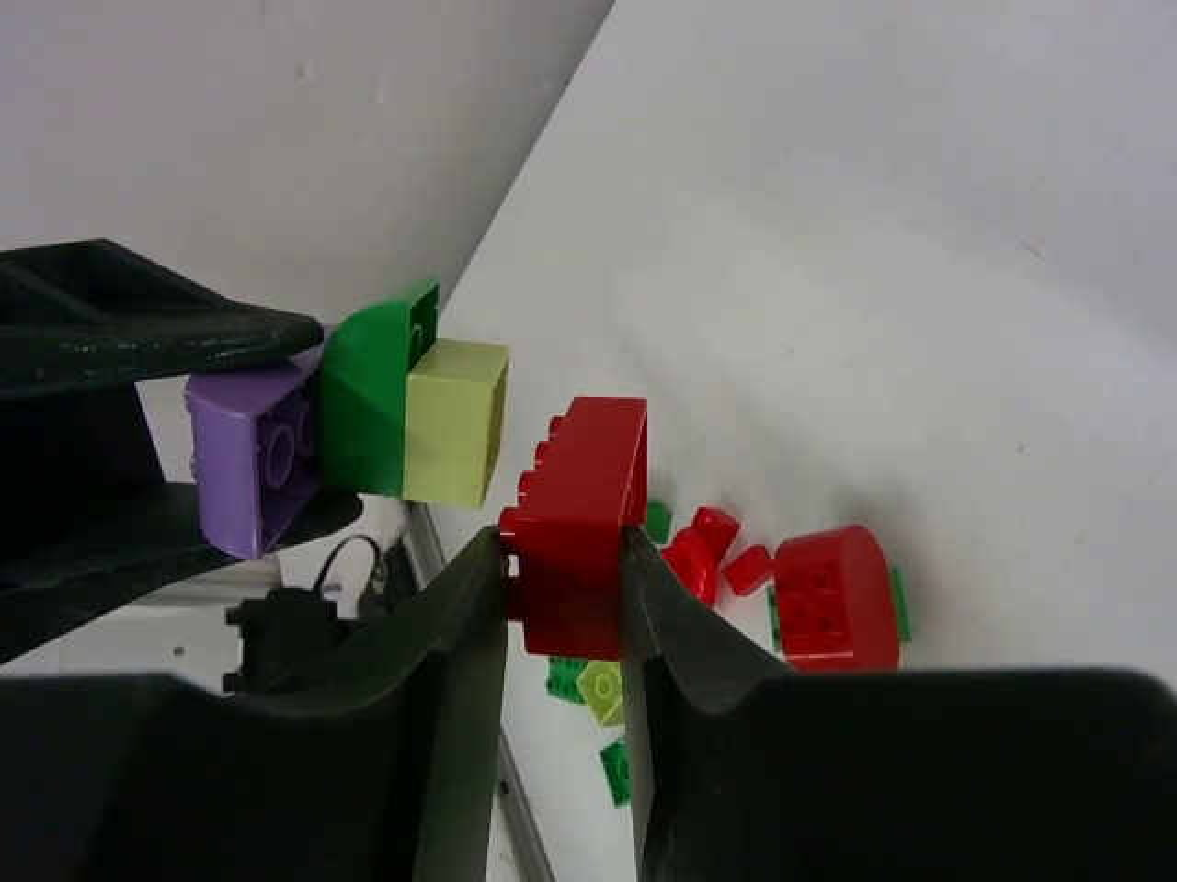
Scanning the photo from left to right, which object comes up first: the yellow-green brick near [455, 399] or the red lego near [835, 607]?
The yellow-green brick.

Suppose the image is mirrored top-to-bottom; is the purple two-by-four brick near [254, 418] then positioned lower in it than the red lego near [835, 607]?
Yes.

In a nearest-first ordering of the yellow-green brick near [455, 399] and the red lego near [835, 607] by distance from the camera, would placing the red lego near [835, 607] second be correct or wrong?
Correct.

Moving the purple two-by-four brick near [254, 418] the greatest distance sideways to touch a side border, which border, left or right, would it touch?
Right.

If someone said the purple two-by-four brick near [254, 418] is farther from the camera than the red lego near [835, 607], would they be wrong or right?
Wrong.

If the purple two-by-four brick near [254, 418] started tipping sideways toward the red lego near [835, 607], which side of the purple two-by-four brick near [254, 418], left or right as the camera sees it, would need a brace?
Right.

